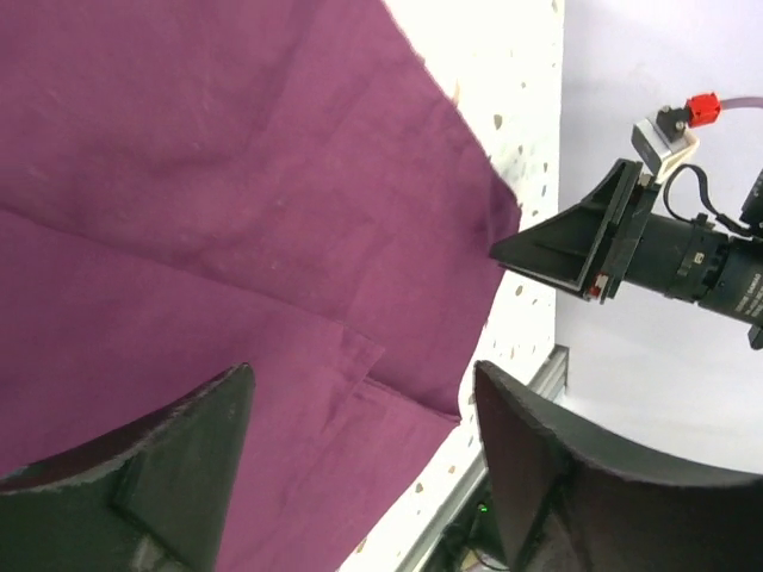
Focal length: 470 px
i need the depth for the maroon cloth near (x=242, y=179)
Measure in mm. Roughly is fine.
It's roughly 226 mm from the lens.
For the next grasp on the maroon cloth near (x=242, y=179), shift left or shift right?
Going by the photo, left.
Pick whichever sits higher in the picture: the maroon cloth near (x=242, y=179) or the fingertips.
The maroon cloth near (x=242, y=179) is higher in the picture.
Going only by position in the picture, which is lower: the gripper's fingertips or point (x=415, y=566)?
In the picture, point (x=415, y=566) appears lower than the gripper's fingertips.
